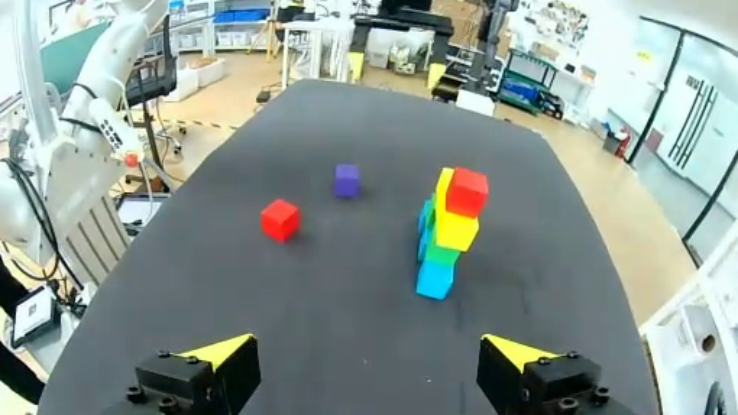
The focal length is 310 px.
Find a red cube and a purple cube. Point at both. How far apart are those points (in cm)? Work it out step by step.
Red cube: pixel (281, 214), depth: about 31.3 cm
Purple cube: pixel (346, 171), depth: about 38.7 cm
Gap across the image: about 8.6 cm
Depth gap = 38.7 - 31.3 = 7.4 cm
Total distance = sqrt(gap across the image^2 + depth gap^2) = sqrt(8.6^2 + 7.4^2) = 11.3 cm
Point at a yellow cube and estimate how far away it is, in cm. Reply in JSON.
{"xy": [455, 232], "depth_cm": 26.3}
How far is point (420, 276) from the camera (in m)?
0.302
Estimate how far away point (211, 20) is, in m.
3.169
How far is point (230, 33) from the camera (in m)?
3.554
